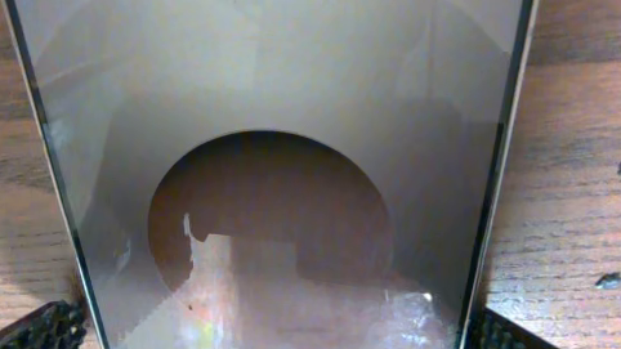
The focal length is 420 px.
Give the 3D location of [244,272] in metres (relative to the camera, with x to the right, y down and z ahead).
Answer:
(-0.014, 0.021, 0.088)

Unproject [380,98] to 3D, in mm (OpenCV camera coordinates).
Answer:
(12, -13, 73)

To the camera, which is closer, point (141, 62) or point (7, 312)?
point (141, 62)

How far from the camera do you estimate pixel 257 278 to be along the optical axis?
0.089m

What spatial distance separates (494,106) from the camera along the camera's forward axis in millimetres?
76

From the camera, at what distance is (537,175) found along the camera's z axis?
0.082 metres

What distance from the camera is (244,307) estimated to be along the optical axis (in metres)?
0.092

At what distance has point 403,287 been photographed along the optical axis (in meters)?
0.090

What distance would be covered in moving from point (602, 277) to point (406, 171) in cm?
5.1

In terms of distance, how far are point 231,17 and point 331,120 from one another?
0.078 ft

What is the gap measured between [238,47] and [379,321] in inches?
2.57

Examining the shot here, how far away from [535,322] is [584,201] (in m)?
0.031

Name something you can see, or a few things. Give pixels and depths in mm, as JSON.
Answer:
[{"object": "phone", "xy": [276, 206], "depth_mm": 81}]

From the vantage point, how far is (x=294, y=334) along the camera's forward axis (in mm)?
95

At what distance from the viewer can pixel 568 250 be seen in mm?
89

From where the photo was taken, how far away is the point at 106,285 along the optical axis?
89 mm
